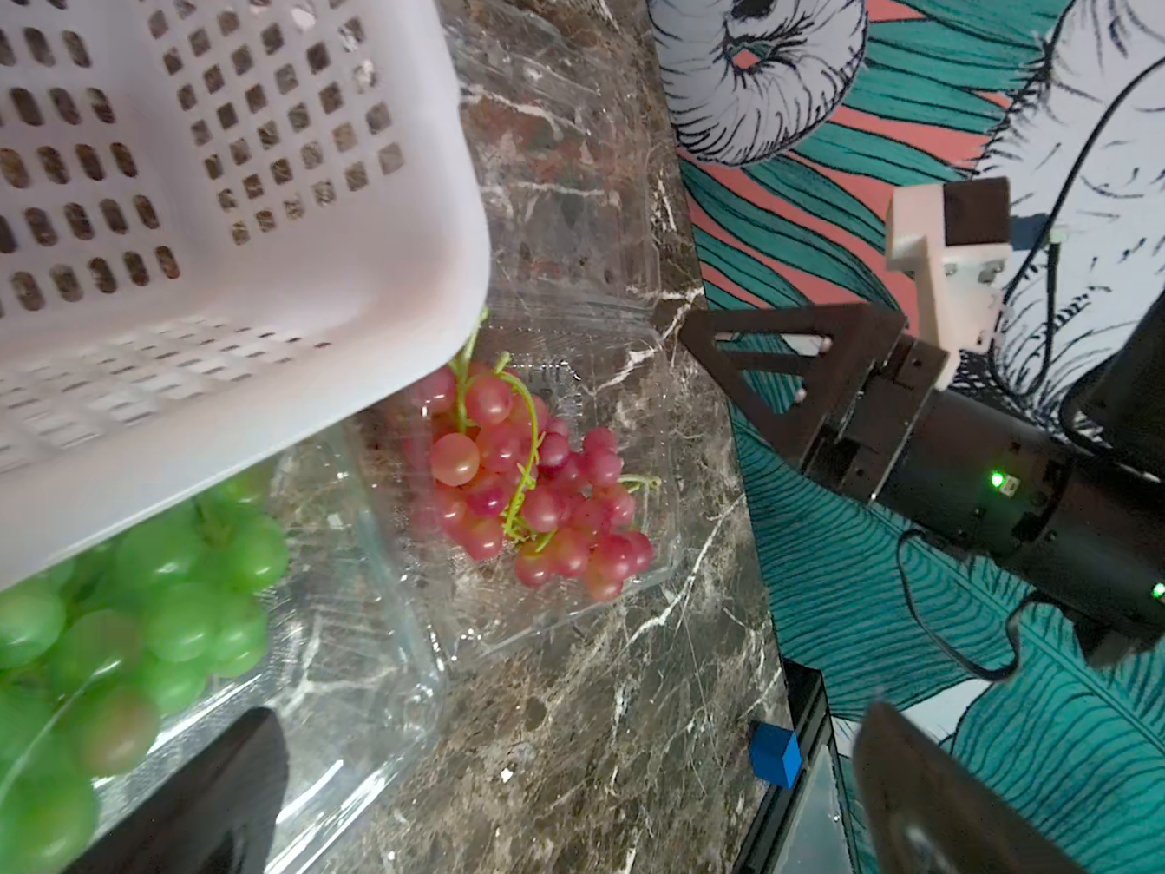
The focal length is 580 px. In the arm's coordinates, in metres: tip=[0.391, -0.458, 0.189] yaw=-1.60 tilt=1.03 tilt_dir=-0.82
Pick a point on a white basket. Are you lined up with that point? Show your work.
White basket: at (9, 378)
Going straight down, the gripper lands at: (255, 639)
Offset right in the image ≈ -0.059 m
Offset up in the image ≈ 0.066 m
Image right, in the arm's axes = (cos(yaw), sin(yaw)) = (cos(-1.60), sin(-1.60)) = (-0.029, -1.000)
Image up, in the arm's axes = (-sin(yaw), cos(yaw)) = (1.000, -0.029)
Move = offset right × image right + offset up × image up = -0.059 × (-0.029, -1.000) + 0.066 × (1.000, -0.029) = (0.068, 0.057) m
Goal = tip + move = (0.391, -0.458) + (0.068, 0.057) = (0.459, -0.401) m
Distance to move = √(0.068² + 0.057²) = 0.089 m
Lined up (within 0.02 m)? 0.089 ≥ 0.02, so no
